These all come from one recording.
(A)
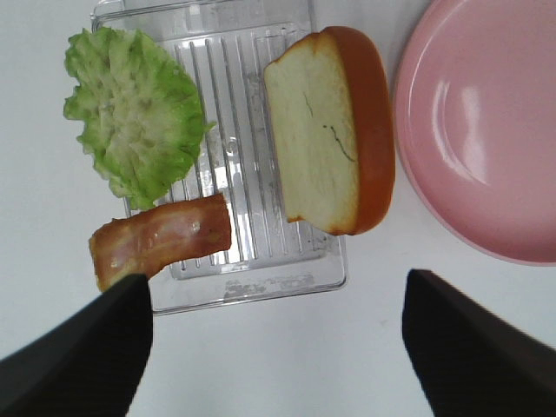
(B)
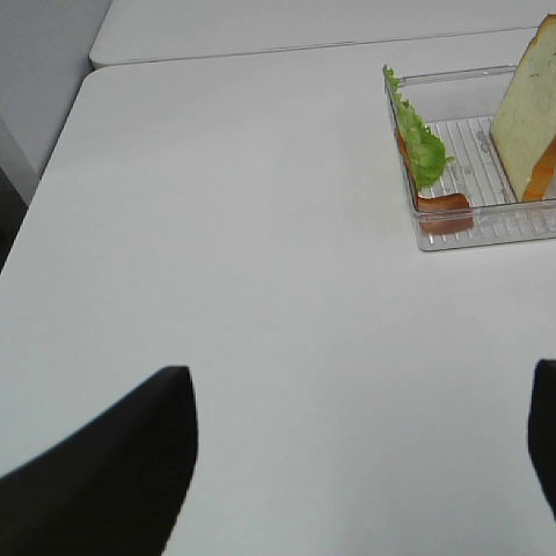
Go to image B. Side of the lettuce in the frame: right.
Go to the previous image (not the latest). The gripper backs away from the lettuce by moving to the right.
